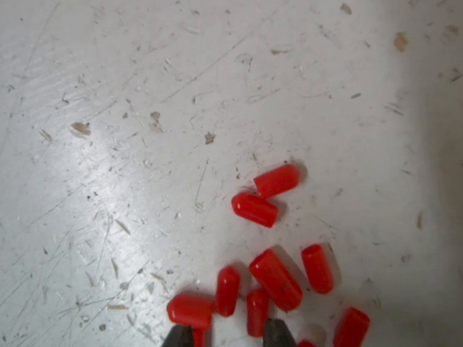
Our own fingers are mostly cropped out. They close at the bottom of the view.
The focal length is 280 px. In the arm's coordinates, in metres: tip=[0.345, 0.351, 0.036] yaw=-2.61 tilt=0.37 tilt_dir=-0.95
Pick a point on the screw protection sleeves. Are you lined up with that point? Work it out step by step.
Screw protection sleeves: at (276, 278)
Going straight down, the gripper lands at: (223, 306)
Offset right in the image ≈ 0.021 m
Offset up in the image ≈ 0.014 m
Image right, in the arm's axes = (cos(yaw), sin(yaw)) = (cos(-2.61), sin(-2.61)) = (-0.862, -0.507)
Image up, in the arm's axes = (-sin(yaw), cos(yaw)) = (0.507, -0.862)
Move = offset right × image right + offset up × image up = 0.021 × (-0.862, -0.507) + 0.014 × (0.507, -0.862) = (-0.011, -0.023) m
Goal = tip + move = (0.345, 0.351) + (-0.011, -0.023) = (0.334, 0.328) m
Length of the move = √((-0.011)² + (-0.023)²) = 0.025 m
Lined up (within 0.02 m)? 0.025 ≥ 0.02, so no
